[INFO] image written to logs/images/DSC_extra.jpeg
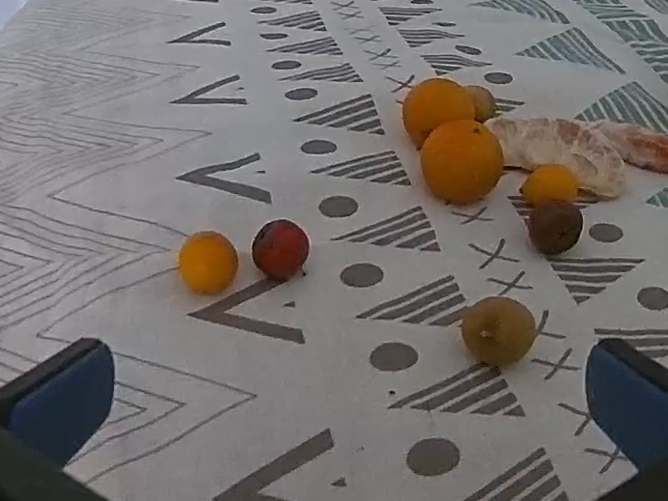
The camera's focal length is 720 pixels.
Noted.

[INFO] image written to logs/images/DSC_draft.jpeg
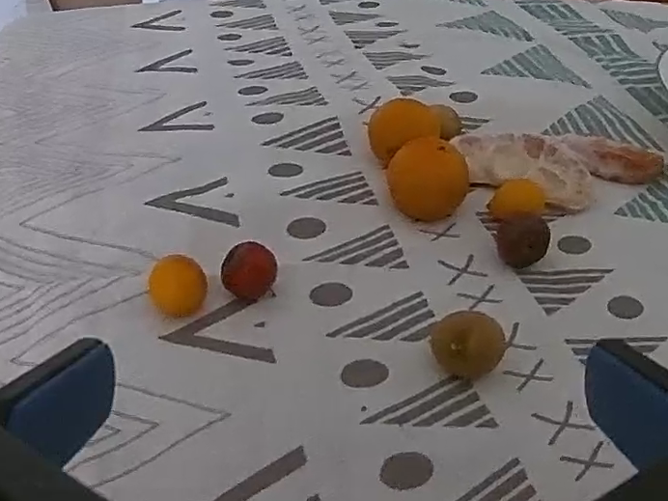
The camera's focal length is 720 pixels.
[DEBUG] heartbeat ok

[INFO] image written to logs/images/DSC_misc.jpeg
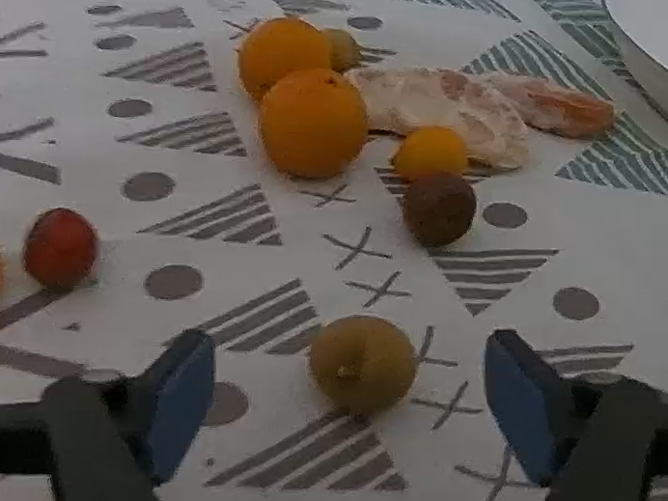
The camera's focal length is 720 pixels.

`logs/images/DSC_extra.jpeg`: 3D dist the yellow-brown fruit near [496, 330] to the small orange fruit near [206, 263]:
0.116 m
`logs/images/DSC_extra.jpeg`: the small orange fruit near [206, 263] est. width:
0.025 m
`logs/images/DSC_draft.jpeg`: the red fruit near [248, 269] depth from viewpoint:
0.292 m
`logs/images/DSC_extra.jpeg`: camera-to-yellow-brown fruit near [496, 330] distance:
0.261 m
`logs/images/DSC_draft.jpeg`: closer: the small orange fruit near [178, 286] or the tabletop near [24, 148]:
The small orange fruit
